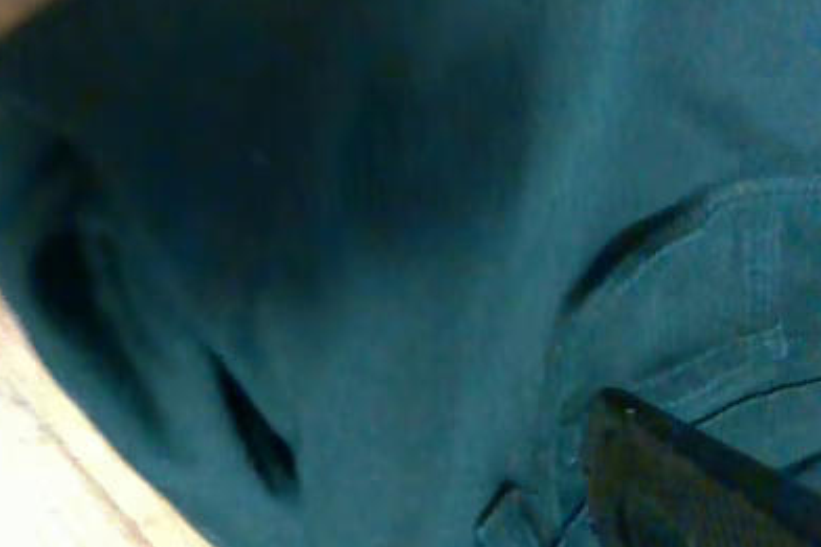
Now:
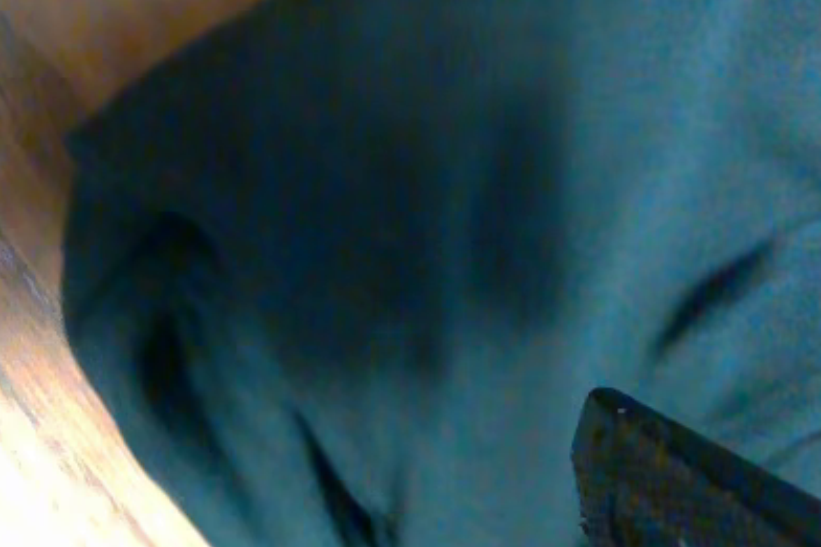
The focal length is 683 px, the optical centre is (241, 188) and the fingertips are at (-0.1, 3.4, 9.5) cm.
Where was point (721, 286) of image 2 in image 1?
[642, 239]
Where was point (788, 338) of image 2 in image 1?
[714, 295]
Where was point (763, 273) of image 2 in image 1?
[685, 229]
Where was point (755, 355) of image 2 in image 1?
[677, 310]
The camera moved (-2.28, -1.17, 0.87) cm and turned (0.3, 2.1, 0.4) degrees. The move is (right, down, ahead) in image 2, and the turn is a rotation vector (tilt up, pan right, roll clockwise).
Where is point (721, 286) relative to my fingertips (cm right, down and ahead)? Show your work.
In image 1: (642, 239)
Lens distortion: small
Corrected for the turn = (642, 239) rotated by (-0.3, -2.1, -0.4) degrees = (610, 239)
Disparity in x = 610 - 721 = -111 px
Pixels from centre = 610 - 241 = 369 px
Depth = (focal length · move right - pixels from centre · move ahead) / disparity = (683 · (-2.28) - 369 · 0.87) / (-111) = (-1557.24 - 321.03) / (-111) = -1878.27 / (-111) = 16.9 cm
Right of the camera = (x - centre x) · depth / focal length = (721 - 241) · 16.9 / 683 = 11.9 cm
Down from the camera = (y - centre y) · depth / focal length = (286 - 188) · 16.9 / 683 = 2.4 cm
Offset = (right, down, depth) - fingertips = (11.9, 2.4, 16.9) - (-0.1, 3.4, 9.5) = (12.0, -1.0, 7.4) cm
Would closing now pinch that exact spot? no
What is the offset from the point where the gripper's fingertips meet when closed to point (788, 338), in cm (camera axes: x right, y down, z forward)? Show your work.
In image 1: (714, 295)
Lens distortion: small
Corrected for the turn = (714, 295) rotated by (-0.3, -2.1, -0.4) degrees = (679, 293)
Disparity in x = 679 - 788 = -109 px
Pixels from centre = 679 - 241 = 438 px
Depth = (focal length · move right - pixels from centre · move ahead) / disparity = (683 · (-2.28) - 438 · 0.87) / (-109) = (-1557.24 - 381.06) / (-109) = -1938.3 / (-109) = 17.8 cm
Right of the camera ≈ 14.5 cm
Down from the camera ≈ 4.0 cm
Offset = (right, down, depth) - fingertips = (14.5, 4.0, 17.8) - (-0.1, 3.4, 9.5) = (14.6, 0.6, 8.3) cm
Would closing now pinch that exact spot? no
